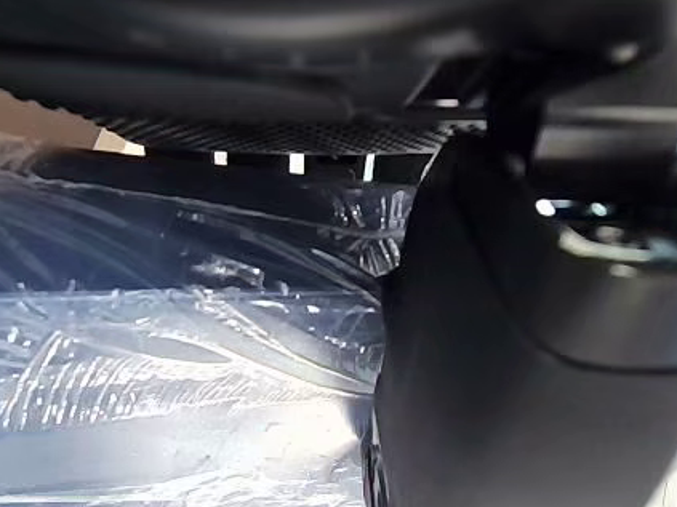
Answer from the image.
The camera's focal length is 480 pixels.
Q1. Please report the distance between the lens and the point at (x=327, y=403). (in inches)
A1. 3.6 in

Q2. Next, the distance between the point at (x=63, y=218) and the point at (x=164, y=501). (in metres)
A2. 0.061 m

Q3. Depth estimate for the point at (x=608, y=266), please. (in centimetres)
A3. 4.5 cm

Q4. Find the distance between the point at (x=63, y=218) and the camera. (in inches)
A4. 3.1 in

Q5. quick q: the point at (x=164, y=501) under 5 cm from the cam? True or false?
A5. false

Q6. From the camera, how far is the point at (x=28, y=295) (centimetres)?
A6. 6.9 cm

